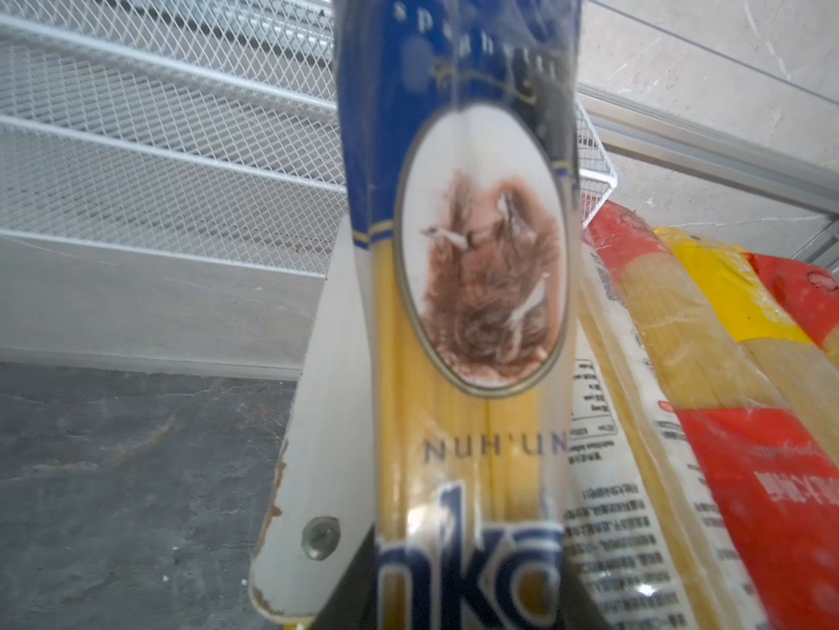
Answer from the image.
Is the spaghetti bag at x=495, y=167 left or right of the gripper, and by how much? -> 0.007m right
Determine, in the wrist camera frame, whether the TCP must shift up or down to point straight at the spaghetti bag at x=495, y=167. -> up
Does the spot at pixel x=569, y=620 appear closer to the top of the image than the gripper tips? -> no
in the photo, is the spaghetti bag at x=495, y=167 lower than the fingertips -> no
